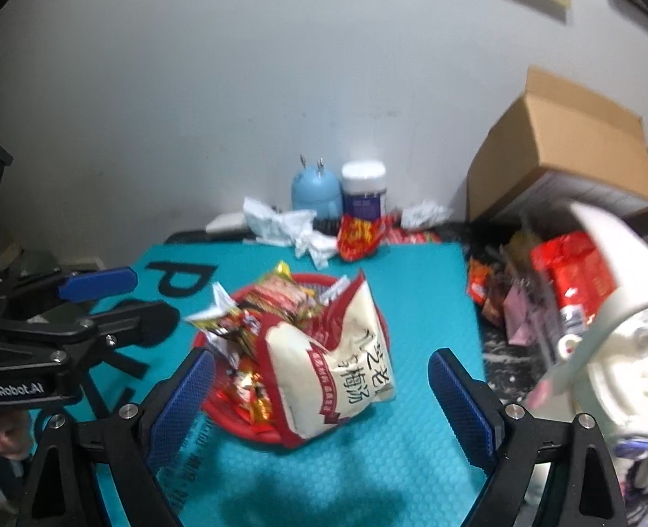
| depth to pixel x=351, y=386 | 147 mm |
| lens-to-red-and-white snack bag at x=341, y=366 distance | 147 mm |
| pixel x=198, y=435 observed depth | 223 mm |
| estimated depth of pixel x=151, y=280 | 439 mm |
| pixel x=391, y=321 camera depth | 303 mm |
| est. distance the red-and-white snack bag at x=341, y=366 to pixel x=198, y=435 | 188 mm |
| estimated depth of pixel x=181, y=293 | 402 mm |
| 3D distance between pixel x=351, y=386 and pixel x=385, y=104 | 405 mm |
